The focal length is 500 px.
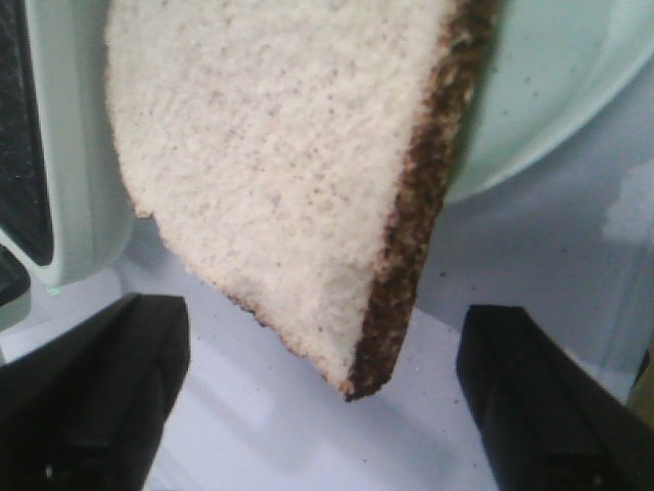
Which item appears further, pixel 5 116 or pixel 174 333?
pixel 5 116

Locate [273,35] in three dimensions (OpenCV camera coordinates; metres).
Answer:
(-0.015, -0.051, 0.136)

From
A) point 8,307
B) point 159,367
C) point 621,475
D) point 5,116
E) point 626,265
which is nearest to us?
point 621,475

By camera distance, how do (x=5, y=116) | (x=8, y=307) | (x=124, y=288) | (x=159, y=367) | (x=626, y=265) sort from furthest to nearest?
(x=124, y=288)
(x=8, y=307)
(x=5, y=116)
(x=626, y=265)
(x=159, y=367)

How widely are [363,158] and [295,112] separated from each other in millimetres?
27

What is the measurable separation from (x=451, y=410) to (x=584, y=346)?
51mm

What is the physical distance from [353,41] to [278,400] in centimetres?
16.8

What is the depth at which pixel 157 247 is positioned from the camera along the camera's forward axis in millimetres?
272

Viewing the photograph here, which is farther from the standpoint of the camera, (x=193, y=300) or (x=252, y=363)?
(x=193, y=300)

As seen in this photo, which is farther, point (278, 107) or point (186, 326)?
point (278, 107)

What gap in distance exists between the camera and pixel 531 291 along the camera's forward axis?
138 mm

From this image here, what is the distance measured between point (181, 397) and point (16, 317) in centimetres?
9.9

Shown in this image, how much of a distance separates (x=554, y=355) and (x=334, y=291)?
5.5 cm

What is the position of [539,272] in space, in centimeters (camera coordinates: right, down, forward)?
(5.7, 1.3, 13.6)

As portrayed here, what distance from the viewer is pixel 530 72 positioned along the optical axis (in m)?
0.120

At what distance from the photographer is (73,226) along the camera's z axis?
0.673 feet

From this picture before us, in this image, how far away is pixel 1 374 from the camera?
0.075 metres

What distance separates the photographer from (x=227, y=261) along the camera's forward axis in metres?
0.163

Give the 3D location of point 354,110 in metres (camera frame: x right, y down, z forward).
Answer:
(0.006, -0.027, 0.122)

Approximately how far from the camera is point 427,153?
11.2cm

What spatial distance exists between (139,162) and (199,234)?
0.042 m

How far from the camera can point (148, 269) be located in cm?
28.5

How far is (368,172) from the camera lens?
12.0 cm
